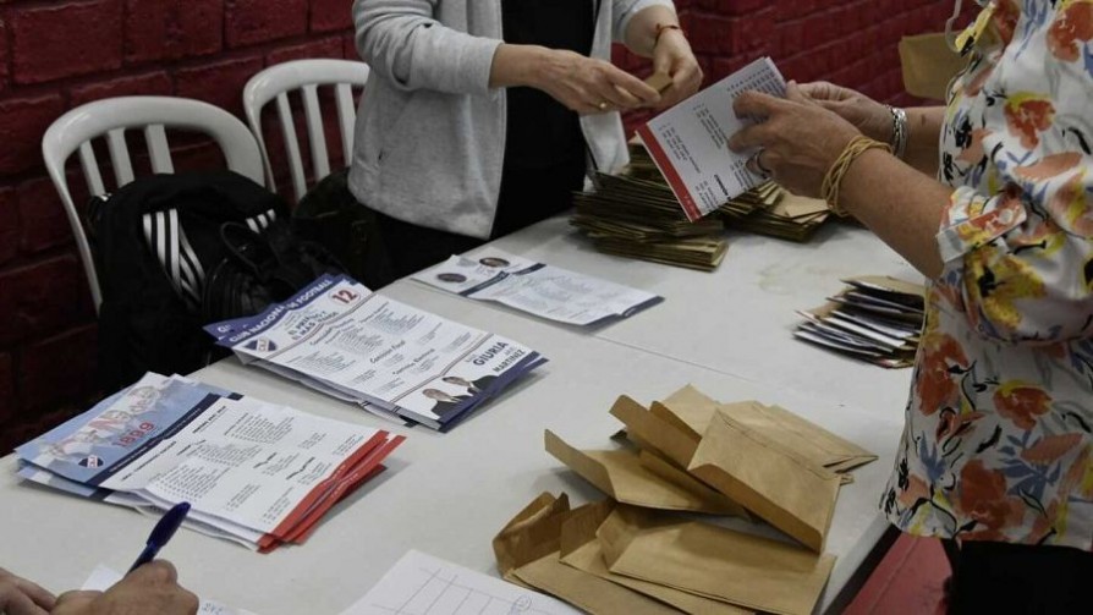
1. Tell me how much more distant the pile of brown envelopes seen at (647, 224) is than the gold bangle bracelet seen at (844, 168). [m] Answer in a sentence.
The pile of brown envelopes seen at (647, 224) sits deeper in the scene than the gold bangle bracelet seen at (844, 168), by 0.75 meters.
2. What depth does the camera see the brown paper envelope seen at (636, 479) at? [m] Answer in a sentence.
Seen from the camera, the brown paper envelope seen at (636, 479) lies at a depth of 1.62 meters.
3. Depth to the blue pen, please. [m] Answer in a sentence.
The blue pen has a depth from the camera of 1.38 meters.
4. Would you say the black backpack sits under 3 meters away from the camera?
yes
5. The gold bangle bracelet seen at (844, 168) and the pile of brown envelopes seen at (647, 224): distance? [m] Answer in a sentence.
Measured in 3D, the distance from the gold bangle bracelet seen at (844, 168) to the pile of brown envelopes seen at (647, 224) is 0.76 meters.
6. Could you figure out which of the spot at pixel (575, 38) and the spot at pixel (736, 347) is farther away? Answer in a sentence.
From the camera's viewpoint, the farther of the spot at pixel (575, 38) and the spot at pixel (736, 347) is the spot at pixel (575, 38).
